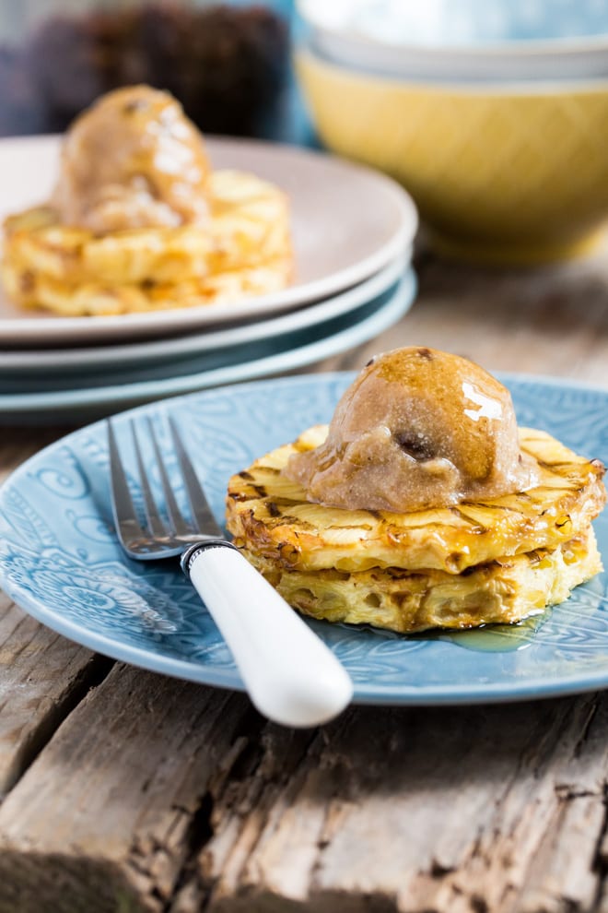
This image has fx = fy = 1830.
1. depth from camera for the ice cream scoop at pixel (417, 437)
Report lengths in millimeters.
522 mm
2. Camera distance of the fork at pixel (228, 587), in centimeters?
46.2 cm
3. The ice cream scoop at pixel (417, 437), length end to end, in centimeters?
6.6 cm
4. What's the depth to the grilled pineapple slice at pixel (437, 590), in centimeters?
50.1 cm
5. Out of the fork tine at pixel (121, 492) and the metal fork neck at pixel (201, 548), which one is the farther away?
the fork tine
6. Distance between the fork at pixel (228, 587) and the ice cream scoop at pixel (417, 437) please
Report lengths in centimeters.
8.8 cm
